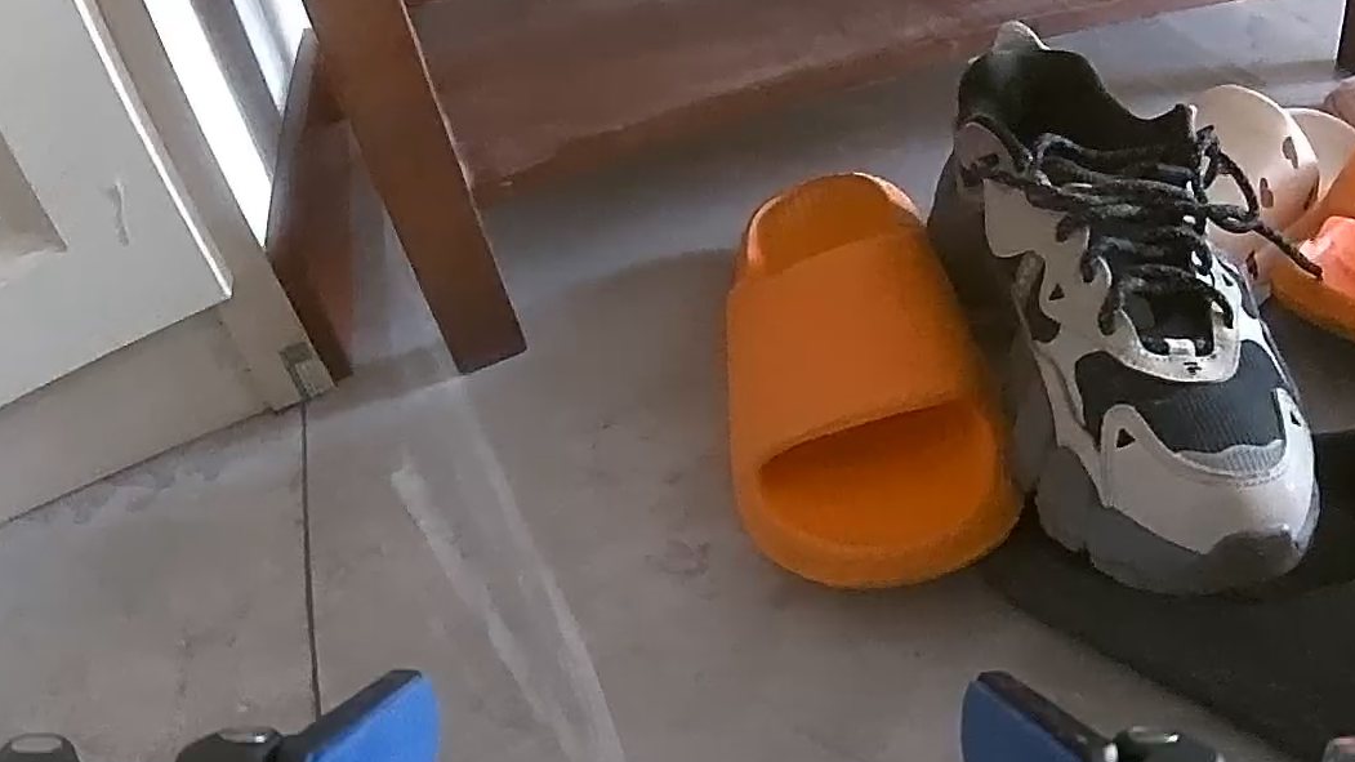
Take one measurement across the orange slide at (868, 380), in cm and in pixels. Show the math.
Real size ≈ 9.5 cm
Edge pixels: (728, 411), (980, 356)
Size in pixels = √((980 − 728)² + (411 − 356)²) = 258 px
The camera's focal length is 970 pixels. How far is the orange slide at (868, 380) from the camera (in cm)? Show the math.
Distance from the camera = focal length × real size / size in pixels = 970 × 9.5 / 258 = 35.7 cm
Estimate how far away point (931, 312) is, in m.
0.330
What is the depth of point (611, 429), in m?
0.421
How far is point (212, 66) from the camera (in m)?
0.394
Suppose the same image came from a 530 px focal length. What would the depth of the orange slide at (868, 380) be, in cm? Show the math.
Distance from the camera = focal length × real size / size in pixels = 530 × 9.5 / 258 = 19.5 cm
